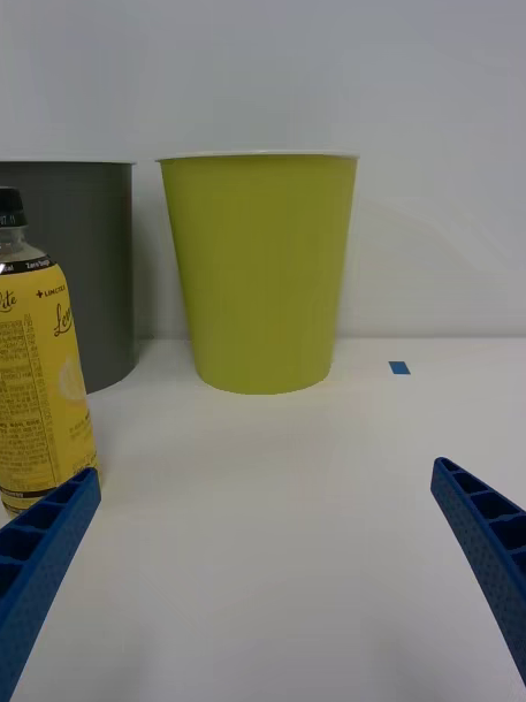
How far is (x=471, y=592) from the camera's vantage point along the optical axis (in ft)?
0.789

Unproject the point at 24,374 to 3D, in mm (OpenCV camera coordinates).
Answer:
(-134, 13, 255)

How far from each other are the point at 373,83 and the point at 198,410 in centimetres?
41.6

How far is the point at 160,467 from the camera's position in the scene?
35.1 centimetres

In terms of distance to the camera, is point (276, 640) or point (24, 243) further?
point (24, 243)

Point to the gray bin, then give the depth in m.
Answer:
(89, 269), 0.430 m

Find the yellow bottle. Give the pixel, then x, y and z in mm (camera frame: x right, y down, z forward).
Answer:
(31,373), at (-131, 13, 256)

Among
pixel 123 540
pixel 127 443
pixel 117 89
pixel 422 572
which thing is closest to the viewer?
pixel 422 572

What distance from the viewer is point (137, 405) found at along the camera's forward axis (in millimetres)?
448

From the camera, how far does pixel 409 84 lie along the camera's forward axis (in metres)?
0.507

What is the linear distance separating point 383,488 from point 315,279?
0.205 metres

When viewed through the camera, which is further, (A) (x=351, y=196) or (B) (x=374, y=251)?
(B) (x=374, y=251)

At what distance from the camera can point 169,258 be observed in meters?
0.596

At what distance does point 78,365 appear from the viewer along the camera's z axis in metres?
0.288

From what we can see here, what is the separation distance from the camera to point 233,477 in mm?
338

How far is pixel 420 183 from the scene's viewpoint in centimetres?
55.0

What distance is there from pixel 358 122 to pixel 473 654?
1.700 feet

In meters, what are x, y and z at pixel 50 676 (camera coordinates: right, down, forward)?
(-0.096, 0.147, 0.205)

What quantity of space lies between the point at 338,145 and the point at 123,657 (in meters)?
0.531
